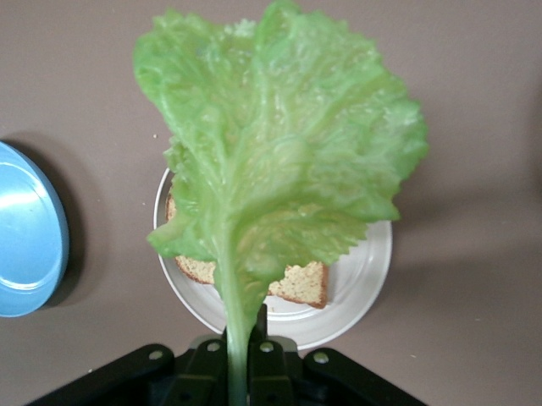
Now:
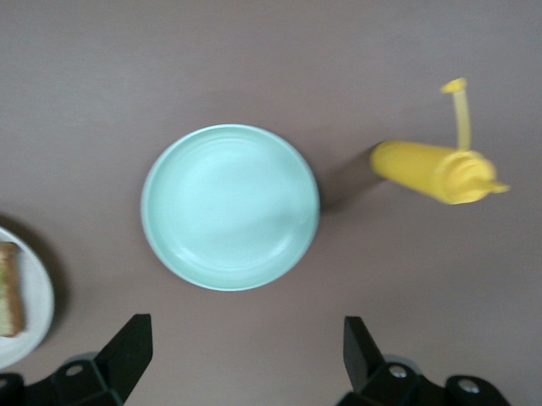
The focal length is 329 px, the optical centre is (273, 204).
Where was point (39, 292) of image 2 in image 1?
[358, 246]
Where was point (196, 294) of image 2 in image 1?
out of view
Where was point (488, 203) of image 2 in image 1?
out of view
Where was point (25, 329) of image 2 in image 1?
[330, 300]
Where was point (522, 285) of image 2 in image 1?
out of view
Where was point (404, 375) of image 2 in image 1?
on the gripper
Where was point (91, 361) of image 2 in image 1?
on the gripper
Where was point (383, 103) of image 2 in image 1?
out of view
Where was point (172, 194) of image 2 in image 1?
out of view
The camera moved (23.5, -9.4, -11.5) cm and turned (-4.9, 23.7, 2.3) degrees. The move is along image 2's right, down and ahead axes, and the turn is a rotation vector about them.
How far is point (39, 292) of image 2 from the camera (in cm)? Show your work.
Same point in image 1: (358, 246)
Lens distortion: small
With the camera's turn undone = (358, 246) rotated by (4.9, -23.7, -2.3) degrees = (220, 216)
Disparity in x = 220 - 39 = 181 px
Pixels from centre = 220 - 273 = -53 px
Depth = (focal length * move right - pixels from centre * move ahead) / disparity = (329 * 23.5 - (-53) * (-11.5)) / 181 = (7731.5 - 609.5) / 181 = 7122 / 181 = 39.3 cm
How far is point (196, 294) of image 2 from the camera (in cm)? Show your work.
Same point in image 1: out of view, so can't triangulate
Depth ≈ 42.4 cm
